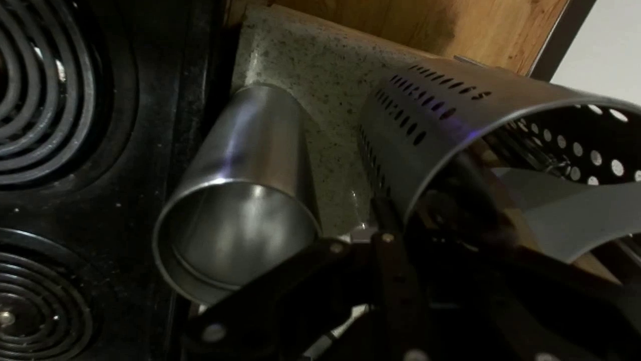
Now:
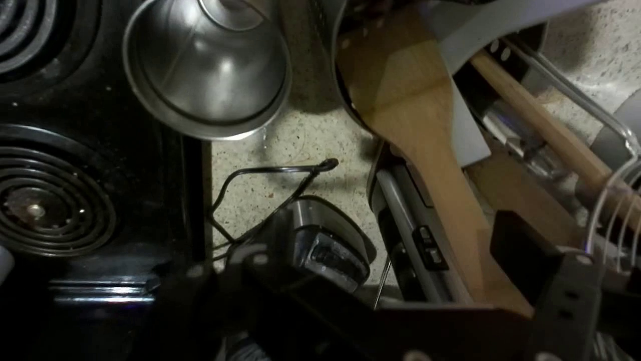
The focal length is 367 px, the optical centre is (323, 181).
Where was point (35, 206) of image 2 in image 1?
[5, 314]
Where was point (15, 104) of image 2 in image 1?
[16, 210]
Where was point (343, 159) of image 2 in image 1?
hidden
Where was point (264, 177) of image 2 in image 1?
hidden
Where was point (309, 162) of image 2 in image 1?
hidden
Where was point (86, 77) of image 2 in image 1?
[98, 192]
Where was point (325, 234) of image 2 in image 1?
out of view
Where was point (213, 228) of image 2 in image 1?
hidden
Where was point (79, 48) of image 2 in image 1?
[98, 167]
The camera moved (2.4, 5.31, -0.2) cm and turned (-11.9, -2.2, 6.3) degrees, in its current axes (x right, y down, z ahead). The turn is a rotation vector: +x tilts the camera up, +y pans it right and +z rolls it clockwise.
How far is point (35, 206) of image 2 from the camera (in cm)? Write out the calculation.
In image 1: (5, 314)
Lens distortion: small
Without the rotation = (5, 314) rotated by (11.9, 2.2, -6.3) degrees = (57, 260)
Parallax in y = 260 - 206 = 54 px
Pixels from centre = 260 - 181 = 79 px
Depth = (focal length · move down - pixels from centre · move ahead) / parallax = (367 · 5.31 - 79 · (-0.2)) / 54 = (1948.77 - (-15.8)) / 54 = 1964.57 / 54 = 36.4 cm
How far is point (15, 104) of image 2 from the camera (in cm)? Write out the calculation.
In image 1: (16, 210)
Lens distortion: small
Without the rotation = (16, 210) rotated by (11.9, 2.2, -6.3) degrees = (41, 166)
Parallax in y = 166 - 104 = 62 px
Pixels from centre = 166 - 181 = -15 px
Depth = (focal length · move down - pixels from centre · move ahead) / parallax = (367 · 5.31 - (-15) · (-0.2)) / 62 = (1948.77 - 3) / 62 = 1945.77 / 62 = 31.4 cm
